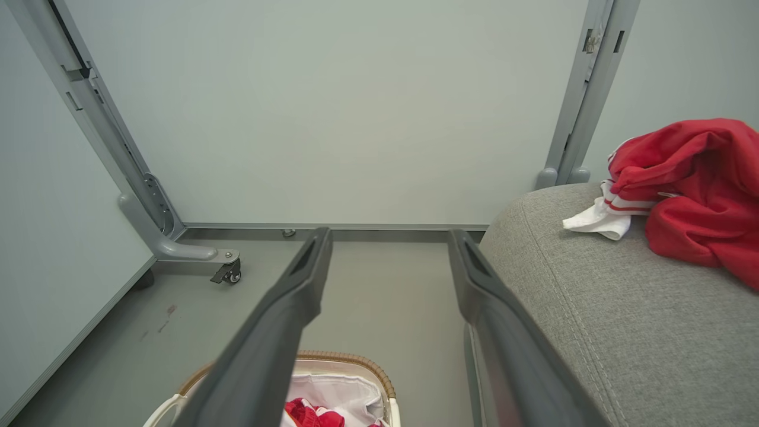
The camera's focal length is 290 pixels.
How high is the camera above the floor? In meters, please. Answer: around 0.542 m
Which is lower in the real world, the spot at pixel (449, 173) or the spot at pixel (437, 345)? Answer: the spot at pixel (437, 345)
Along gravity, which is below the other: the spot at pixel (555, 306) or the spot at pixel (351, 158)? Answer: the spot at pixel (351, 158)
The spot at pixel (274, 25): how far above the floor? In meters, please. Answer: around 0.532 m
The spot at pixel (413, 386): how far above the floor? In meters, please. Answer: around 0.000 m
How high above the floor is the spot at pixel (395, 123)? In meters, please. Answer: around 0.340 m
